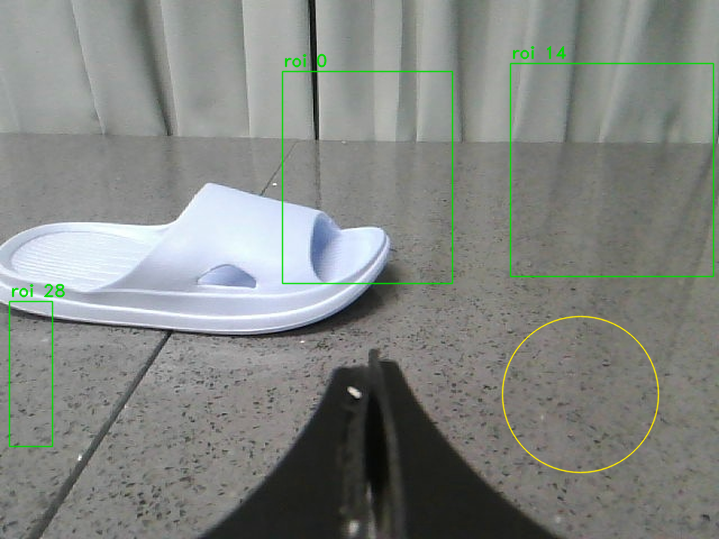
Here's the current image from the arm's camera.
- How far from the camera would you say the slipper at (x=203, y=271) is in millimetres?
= 296
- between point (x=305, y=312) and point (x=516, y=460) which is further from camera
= point (x=305, y=312)
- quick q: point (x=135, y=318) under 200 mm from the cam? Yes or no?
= No
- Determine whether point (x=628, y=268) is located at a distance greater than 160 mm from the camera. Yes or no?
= Yes
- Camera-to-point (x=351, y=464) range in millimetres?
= 78
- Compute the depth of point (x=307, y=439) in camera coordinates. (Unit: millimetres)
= 84
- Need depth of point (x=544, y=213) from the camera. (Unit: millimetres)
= 480
